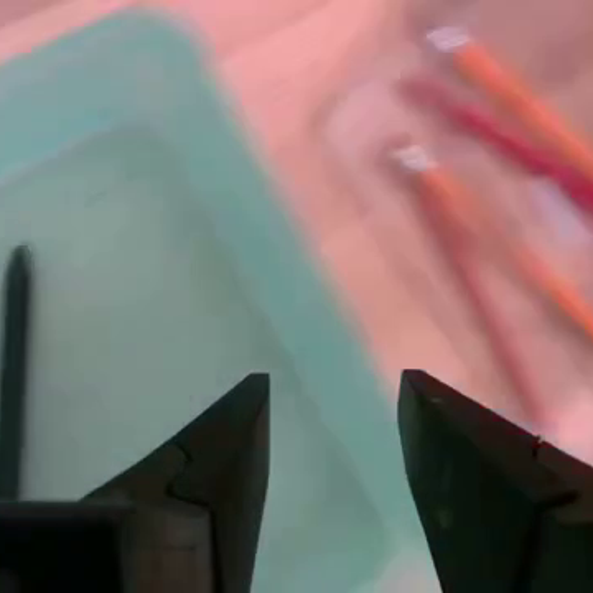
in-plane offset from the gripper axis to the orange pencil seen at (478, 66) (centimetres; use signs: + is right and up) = (+9.2, +7.5)
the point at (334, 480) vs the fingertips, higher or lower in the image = lower
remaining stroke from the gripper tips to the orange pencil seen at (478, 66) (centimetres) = 19.3
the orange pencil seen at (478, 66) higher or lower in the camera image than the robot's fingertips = higher
